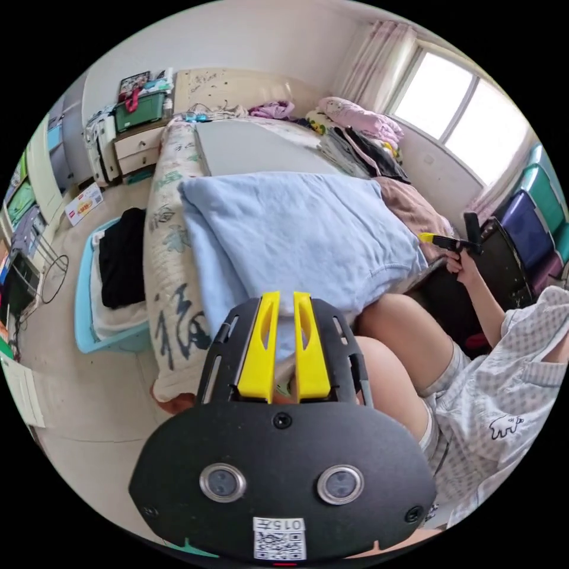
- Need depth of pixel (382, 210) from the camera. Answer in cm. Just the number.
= 43.2
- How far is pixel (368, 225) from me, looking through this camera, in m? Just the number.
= 0.354
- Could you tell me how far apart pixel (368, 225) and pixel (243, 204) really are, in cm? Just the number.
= 28.6
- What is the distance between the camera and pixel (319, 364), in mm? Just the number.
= 71
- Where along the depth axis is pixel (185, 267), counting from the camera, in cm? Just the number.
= 23.3
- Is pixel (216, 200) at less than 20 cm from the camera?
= no
